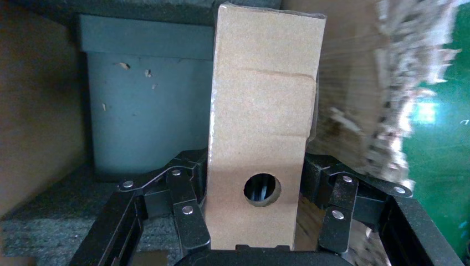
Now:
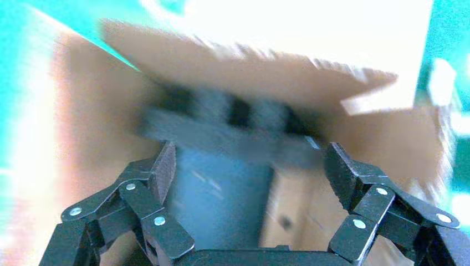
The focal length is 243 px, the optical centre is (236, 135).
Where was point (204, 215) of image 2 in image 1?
[133, 118]
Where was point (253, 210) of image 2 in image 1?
[193, 102]
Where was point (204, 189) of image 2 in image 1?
[125, 84]
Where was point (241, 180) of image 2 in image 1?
[171, 65]
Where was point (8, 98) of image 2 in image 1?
out of view
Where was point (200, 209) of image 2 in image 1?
[126, 112]
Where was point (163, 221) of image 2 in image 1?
on the gripper
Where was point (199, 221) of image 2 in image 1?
[128, 127]
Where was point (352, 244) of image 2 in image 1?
on the gripper
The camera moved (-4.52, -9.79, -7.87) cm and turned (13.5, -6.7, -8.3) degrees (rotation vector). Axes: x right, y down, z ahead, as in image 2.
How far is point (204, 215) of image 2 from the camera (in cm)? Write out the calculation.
Match in image 1: (133, 118)
Lens distortion: small
With the camera's turn undone = (133, 118) rotated by (-13.5, 6.7, 8.3) degrees = (164, 163)
Disparity in y = 163 - 215 = -52 px
Pixels from centre = 163 - 135 = 28 px
Depth = (focal length * move down - pixels from centre * move ahead) / disparity = (243 * (-9.79) - 28 * (-7.87)) / (-52) = (-2378.97 - (-220.36)) / (-52) = -2158.61 / (-52) = 41.5 cm
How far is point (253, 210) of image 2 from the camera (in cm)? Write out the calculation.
Match in image 1: (193, 102)
Lens distortion: small
With the camera's turn undone = (193, 102) rotated by (-13.5, 6.7, 8.3) degrees = (223, 156)
Disparity in y = 156 - 210 = -54 px
Pixels from centre = 156 - 135 = 21 px
Depth = (focal length * move down - pixels from centre * move ahead) / disparity = (243 * (-9.79) - 21 * (-7.87)) / (-54) = (-2378.97 - (-165.27)) / (-54) = -2213.7 / (-54) = 41.0 cm
